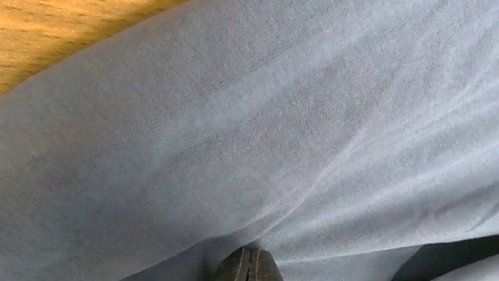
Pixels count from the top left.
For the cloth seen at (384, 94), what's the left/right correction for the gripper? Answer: 0.039 m right.
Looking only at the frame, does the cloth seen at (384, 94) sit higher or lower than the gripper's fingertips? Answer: Higher.
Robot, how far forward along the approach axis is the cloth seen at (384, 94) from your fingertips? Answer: Roughly 0.023 m.
